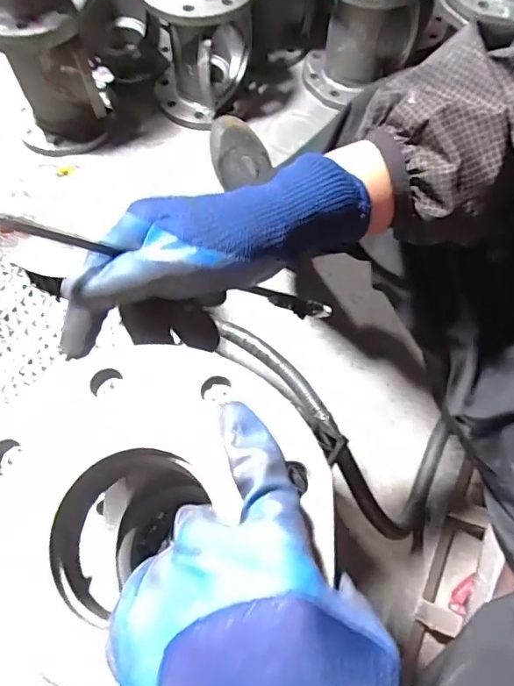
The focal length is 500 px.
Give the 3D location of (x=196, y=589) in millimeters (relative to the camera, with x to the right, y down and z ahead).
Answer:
(-24, 97, 201)

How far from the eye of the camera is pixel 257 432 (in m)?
0.248

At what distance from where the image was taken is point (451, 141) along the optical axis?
0.823 feet

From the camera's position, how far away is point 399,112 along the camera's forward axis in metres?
0.262

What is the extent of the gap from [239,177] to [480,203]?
0.545 metres

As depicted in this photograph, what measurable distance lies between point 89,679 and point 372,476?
1.721ft

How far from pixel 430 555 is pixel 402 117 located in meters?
0.542

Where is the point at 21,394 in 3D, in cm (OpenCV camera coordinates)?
(-23.9, 5.2, 50.8)

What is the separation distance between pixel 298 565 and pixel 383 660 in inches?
2.07

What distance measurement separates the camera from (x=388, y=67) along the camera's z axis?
96.4cm

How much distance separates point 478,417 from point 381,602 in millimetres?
343

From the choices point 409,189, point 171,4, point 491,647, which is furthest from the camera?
point 171,4

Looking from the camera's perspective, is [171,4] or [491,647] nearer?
[491,647]

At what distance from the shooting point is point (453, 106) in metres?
0.249

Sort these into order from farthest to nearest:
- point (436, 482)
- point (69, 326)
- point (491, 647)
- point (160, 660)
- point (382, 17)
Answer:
point (382, 17) > point (436, 482) > point (491, 647) > point (69, 326) > point (160, 660)

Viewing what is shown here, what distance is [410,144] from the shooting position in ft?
0.869

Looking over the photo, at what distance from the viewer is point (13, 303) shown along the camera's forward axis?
0.549m

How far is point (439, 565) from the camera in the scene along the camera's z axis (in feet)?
2.023

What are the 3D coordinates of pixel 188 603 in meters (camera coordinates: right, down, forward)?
(-0.027, 0.100, 0.198)

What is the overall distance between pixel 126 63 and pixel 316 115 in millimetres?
391

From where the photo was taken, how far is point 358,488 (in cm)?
56.0

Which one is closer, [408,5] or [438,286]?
[438,286]
